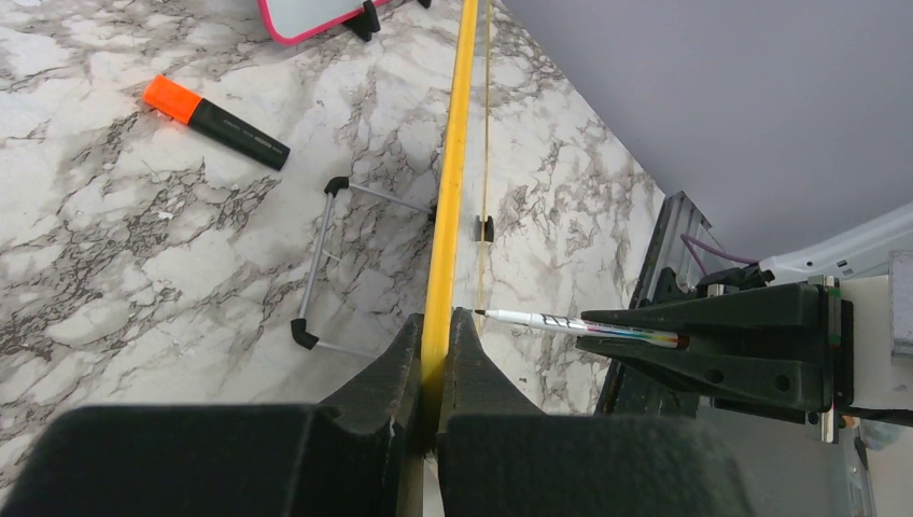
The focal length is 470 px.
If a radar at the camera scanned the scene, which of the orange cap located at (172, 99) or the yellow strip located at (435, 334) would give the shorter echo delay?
The yellow strip.
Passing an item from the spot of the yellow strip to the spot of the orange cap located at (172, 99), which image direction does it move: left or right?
Left.
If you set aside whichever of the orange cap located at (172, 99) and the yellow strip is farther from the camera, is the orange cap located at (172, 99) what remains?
No.
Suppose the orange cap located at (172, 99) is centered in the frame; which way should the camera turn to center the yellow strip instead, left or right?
Right.
